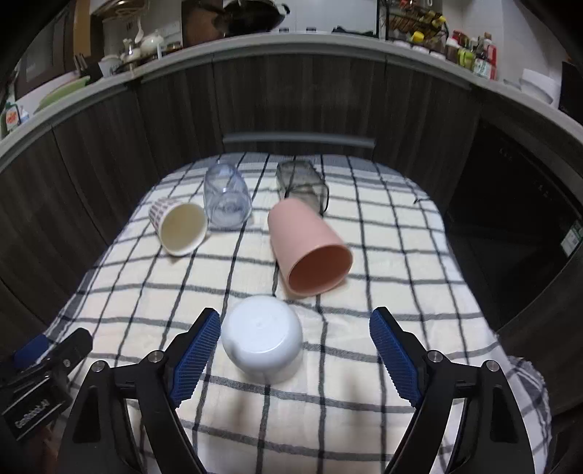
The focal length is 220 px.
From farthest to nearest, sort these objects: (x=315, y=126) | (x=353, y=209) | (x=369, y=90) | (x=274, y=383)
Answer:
(x=315, y=126), (x=369, y=90), (x=353, y=209), (x=274, y=383)

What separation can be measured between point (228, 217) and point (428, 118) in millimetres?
796

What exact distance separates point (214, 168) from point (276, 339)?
0.286m

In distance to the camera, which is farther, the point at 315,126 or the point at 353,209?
the point at 315,126

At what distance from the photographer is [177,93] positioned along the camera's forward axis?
0.623 m

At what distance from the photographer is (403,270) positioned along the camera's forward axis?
269 millimetres

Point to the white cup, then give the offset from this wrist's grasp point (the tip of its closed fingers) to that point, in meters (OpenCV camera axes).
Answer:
[262,337], offset (-0.024, 0.024, 0.019)

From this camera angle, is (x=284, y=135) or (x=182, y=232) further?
(x=284, y=135)

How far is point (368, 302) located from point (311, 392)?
4.60 inches

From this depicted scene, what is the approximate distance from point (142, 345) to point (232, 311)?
5.51 inches

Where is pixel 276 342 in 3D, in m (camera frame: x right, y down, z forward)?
(-0.013, 0.063, 0.147)

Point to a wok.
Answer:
[251, 14]

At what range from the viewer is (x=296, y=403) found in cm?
16.7

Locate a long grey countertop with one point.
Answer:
(328,39)

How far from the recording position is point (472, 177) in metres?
0.639

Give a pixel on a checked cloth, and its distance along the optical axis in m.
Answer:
(237,284), 0.256 m

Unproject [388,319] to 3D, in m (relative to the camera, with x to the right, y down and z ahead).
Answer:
(0.043, 0.031, 0.093)

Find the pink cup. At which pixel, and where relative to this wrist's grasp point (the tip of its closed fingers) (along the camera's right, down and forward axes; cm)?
(310, 248), offset (1.2, -3.9, 7.2)

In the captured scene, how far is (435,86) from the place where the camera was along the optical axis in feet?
1.689

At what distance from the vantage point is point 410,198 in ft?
1.256

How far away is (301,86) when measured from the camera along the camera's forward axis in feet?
2.018

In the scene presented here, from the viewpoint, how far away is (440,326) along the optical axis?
211 mm
